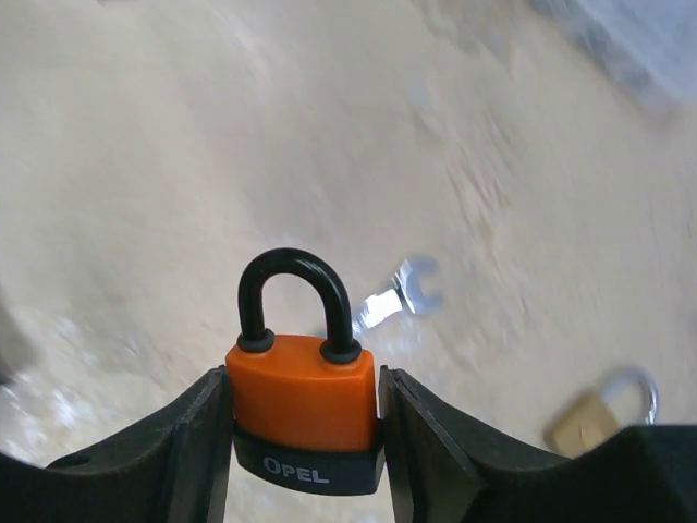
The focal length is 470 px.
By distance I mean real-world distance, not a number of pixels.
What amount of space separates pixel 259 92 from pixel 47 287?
0.531ft

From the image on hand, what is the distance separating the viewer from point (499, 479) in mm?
54

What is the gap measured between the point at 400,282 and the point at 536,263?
112 mm

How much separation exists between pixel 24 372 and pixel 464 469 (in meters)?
0.254

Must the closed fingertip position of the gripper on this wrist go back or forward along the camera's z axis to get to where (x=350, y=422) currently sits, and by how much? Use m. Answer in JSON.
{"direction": "back", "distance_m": 0.021}

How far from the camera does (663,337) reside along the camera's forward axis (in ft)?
1.313

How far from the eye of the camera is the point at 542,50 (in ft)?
1.163

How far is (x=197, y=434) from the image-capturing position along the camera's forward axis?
0.089 meters

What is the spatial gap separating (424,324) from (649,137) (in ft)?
0.812

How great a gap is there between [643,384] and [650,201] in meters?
0.147

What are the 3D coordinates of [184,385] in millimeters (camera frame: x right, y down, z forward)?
(-95, 71, 265)

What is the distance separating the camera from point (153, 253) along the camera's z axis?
0.258 metres

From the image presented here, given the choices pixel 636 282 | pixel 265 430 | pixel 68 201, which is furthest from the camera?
pixel 636 282

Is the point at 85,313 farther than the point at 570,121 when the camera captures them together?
No

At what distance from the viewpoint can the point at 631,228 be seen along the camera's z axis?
0.387 meters

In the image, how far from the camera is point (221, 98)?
0.891ft

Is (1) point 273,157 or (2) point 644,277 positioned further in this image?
(2) point 644,277

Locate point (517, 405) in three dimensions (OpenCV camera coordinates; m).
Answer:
(0.122, 0.105, 0.348)

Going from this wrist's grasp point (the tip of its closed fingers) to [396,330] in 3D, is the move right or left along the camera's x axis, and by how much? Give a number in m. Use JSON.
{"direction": "right", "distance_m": 0.044}

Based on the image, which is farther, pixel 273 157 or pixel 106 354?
pixel 273 157

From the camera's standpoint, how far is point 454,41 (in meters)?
0.328

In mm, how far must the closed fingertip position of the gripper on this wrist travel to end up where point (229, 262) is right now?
146

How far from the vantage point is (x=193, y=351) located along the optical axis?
0.874 feet

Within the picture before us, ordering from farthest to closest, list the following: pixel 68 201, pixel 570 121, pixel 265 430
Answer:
pixel 570 121 → pixel 68 201 → pixel 265 430

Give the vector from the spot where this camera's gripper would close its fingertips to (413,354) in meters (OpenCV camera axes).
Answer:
(0.055, 0.024, 0.172)

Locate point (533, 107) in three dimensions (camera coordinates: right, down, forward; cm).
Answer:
(13.3, -11.1, 35.2)

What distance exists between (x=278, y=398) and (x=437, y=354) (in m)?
0.216
